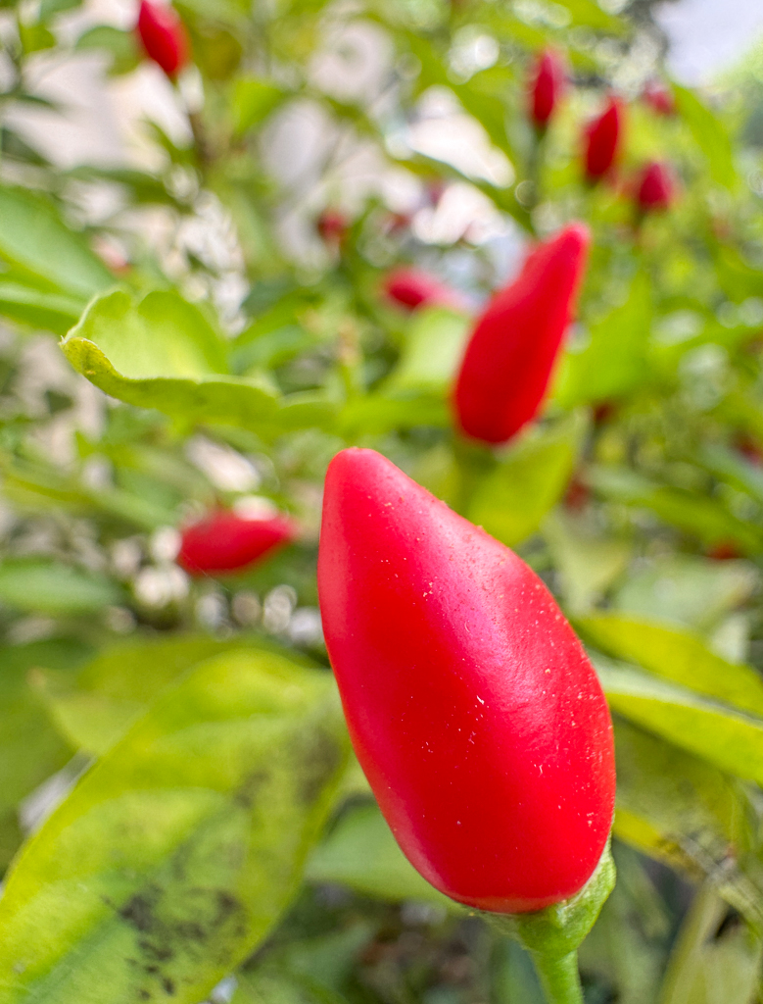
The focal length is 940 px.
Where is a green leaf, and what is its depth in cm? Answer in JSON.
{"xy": [179, 367], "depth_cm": 10.2}
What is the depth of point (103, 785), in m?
0.099
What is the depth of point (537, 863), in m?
0.075
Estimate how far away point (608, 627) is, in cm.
12.1
